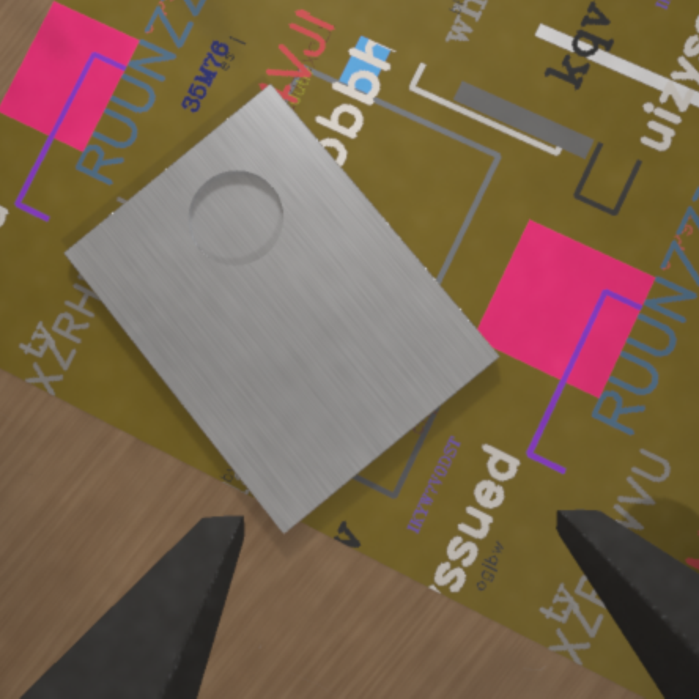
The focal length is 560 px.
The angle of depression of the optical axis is 88 degrees.
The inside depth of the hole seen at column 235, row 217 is 0.004 m.
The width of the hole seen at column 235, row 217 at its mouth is 0.047 m.
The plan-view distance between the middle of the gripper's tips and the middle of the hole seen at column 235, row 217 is 0.121 m.
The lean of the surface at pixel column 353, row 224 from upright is 90 degrees.
